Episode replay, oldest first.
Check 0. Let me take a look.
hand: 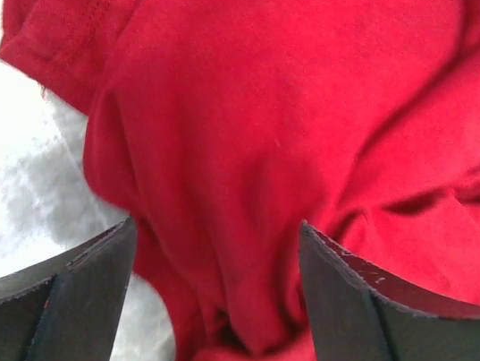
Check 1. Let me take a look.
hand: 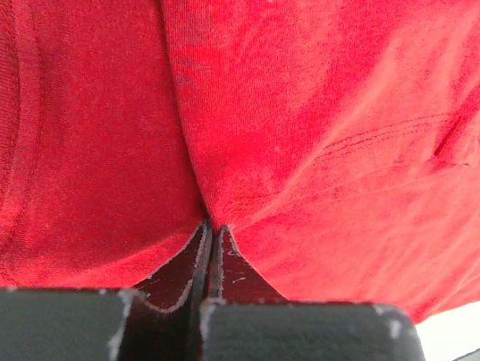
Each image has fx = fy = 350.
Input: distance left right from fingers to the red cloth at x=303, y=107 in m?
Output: right 0.037
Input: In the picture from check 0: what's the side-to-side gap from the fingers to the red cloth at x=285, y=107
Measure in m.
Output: right 0.030
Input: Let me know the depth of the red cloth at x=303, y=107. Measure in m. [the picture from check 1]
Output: 0.150
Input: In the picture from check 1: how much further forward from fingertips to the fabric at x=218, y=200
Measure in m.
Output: 0.015
